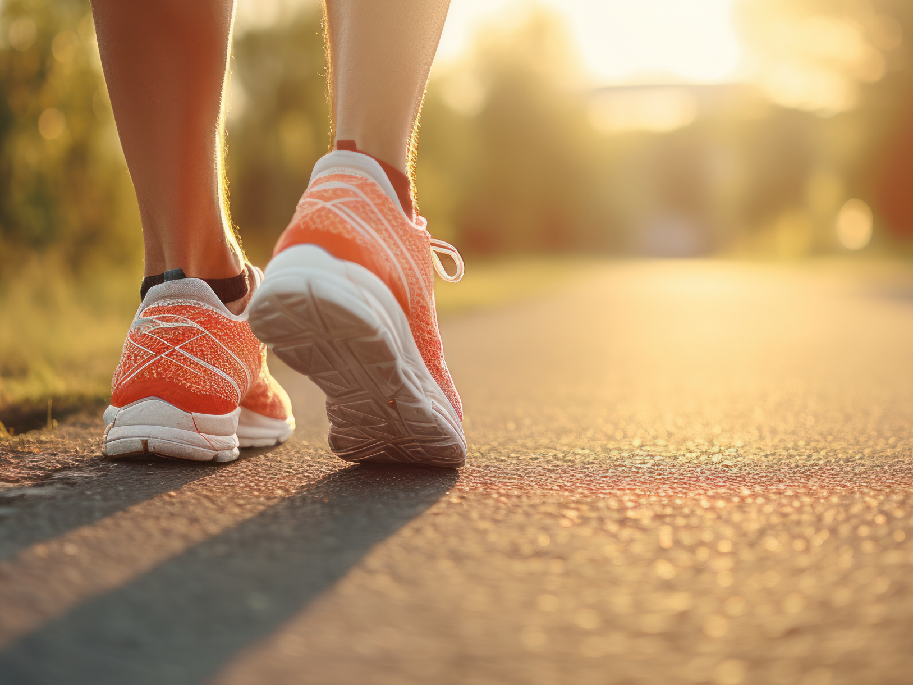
**Can you tell how far the orange running shoe @ (365, 316) is from the camera? Reply in plain English.**
In camera coordinates, the orange running shoe @ (365, 316) has a depth of 74.9 cm.

**How wide do my fingers need to spread to hold the orange running shoe @ (365, 316)? Reply in plain English.**
The orange running shoe @ (365, 316) is roughly 11.4 cm across.

